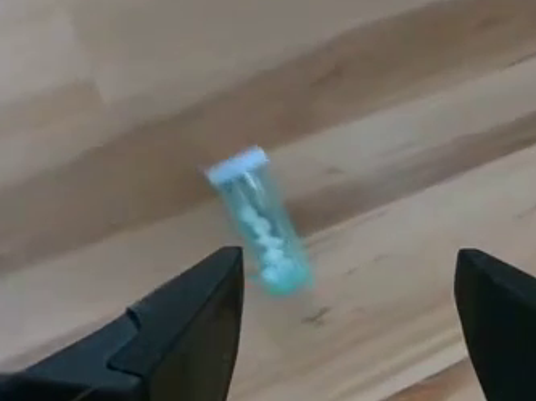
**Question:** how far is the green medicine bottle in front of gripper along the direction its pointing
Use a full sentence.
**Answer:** The approach-axis offset between the TCP and the green medicine bottle is 0.133 m.

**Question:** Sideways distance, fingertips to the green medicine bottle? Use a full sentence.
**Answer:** The arm's lateral step to align the jaws with the green medicine bottle is 0.037 m left.

